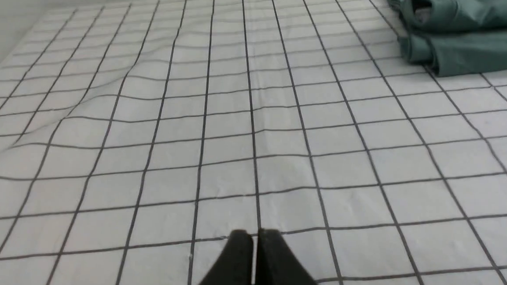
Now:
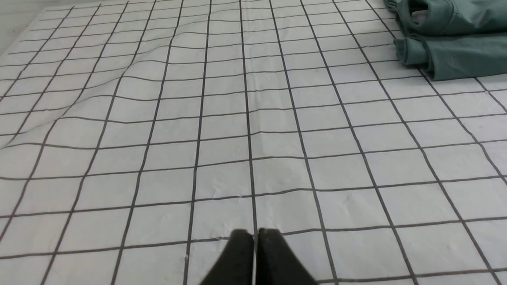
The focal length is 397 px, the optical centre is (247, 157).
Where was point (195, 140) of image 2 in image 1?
[199, 139]
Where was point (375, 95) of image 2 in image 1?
[380, 91]
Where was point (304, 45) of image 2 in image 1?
[308, 43]
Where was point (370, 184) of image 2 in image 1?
[374, 181]
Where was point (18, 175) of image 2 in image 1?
[24, 175]
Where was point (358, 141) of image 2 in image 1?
[362, 138]
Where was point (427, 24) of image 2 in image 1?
[430, 21]
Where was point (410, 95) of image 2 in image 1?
[415, 91]
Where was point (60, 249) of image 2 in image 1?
[65, 249]
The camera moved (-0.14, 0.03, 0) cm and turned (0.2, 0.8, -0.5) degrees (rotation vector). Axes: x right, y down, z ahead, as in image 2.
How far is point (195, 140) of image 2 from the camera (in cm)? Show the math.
In image 1: (199, 139)
Lens distortion: small
With the camera's turn undone = (199, 139) rotated by (-0.2, -0.8, 0.5) degrees = (194, 140)
Disparity in x = 194 − 195 = -1 px, too small to triangulate
Depth by eye ≈ 37.5 cm
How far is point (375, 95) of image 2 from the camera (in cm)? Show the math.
In image 1: (380, 91)
Lens distortion: small
With the camera's turn undone = (380, 91) rotated by (-0.2, -0.8, 0.5) degrees = (374, 94)
Disparity in x = 374 − 375 = -1 px, too small to triangulate
Depth by eye ≈ 41.4 cm
